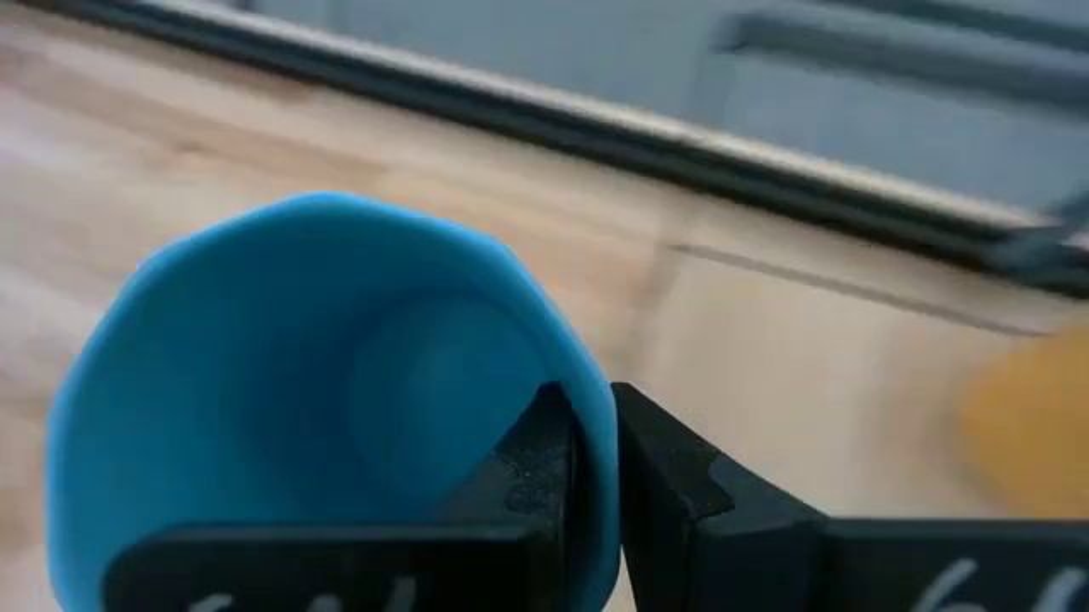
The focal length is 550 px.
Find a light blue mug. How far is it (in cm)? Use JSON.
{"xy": [324, 351], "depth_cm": 13.3}
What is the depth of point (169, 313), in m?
0.097
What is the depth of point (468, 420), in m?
0.141
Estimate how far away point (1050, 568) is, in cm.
3.5
